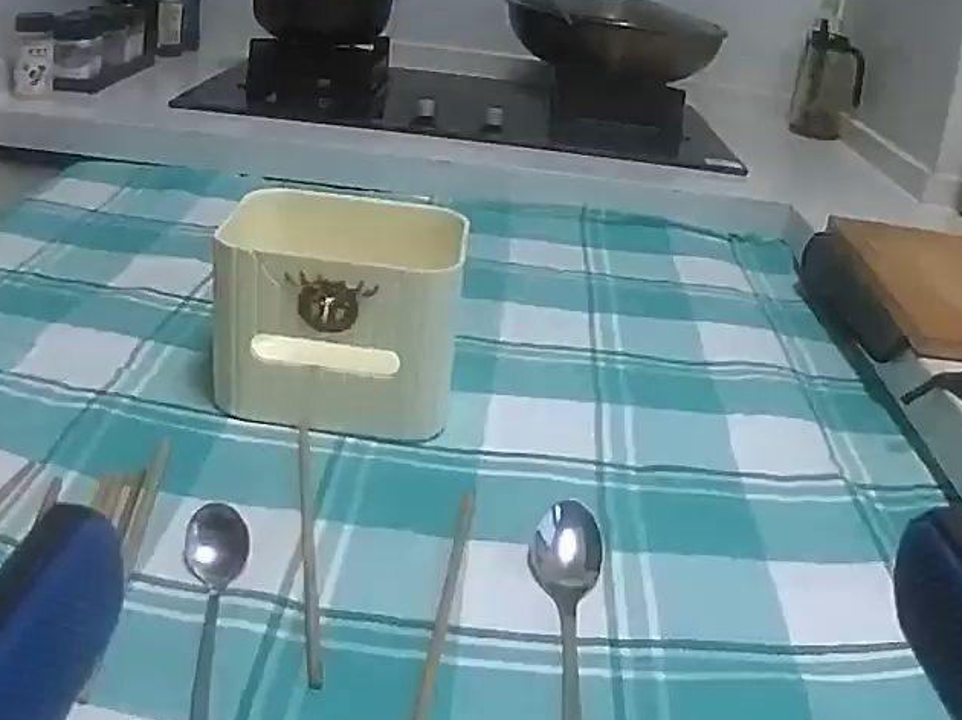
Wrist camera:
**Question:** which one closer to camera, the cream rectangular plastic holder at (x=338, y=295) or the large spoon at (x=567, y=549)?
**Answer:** The large spoon is in front.

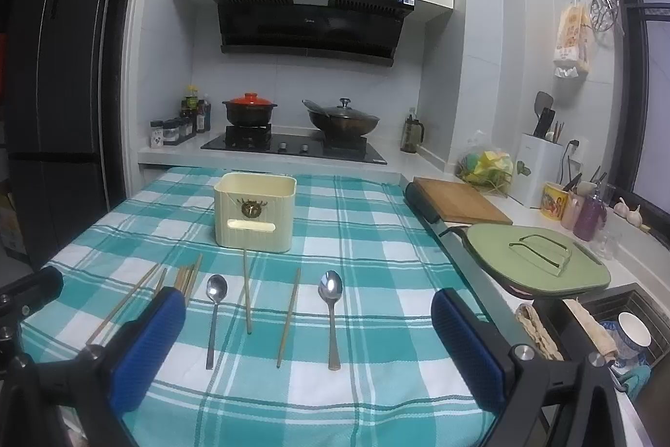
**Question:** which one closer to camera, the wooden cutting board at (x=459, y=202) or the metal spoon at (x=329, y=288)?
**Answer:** The metal spoon is in front.

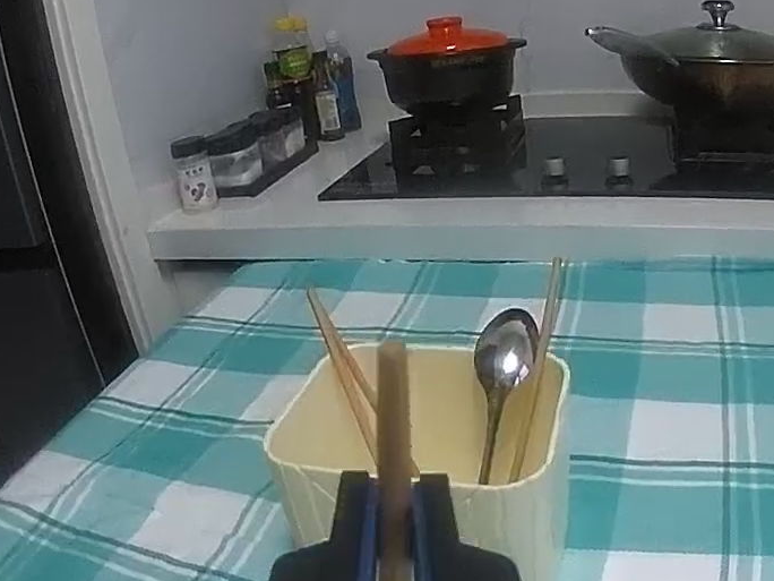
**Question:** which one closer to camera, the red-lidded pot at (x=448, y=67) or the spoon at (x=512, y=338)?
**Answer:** The spoon is in front.

